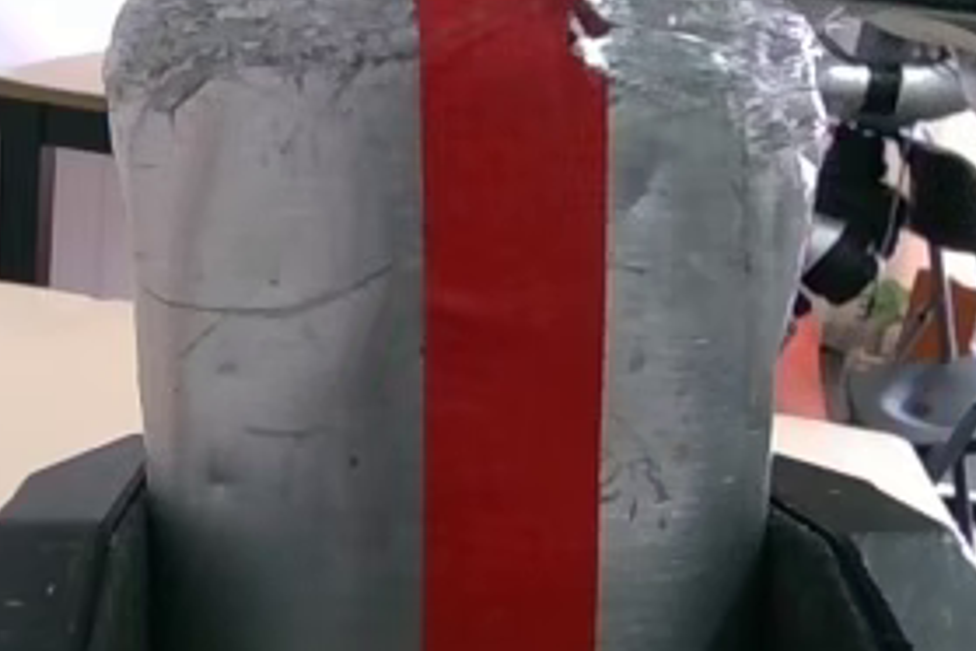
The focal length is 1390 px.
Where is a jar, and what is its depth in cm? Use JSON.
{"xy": [442, 607], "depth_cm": 7.3}
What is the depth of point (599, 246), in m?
0.070
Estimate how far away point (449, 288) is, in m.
0.070
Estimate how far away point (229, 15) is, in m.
0.073
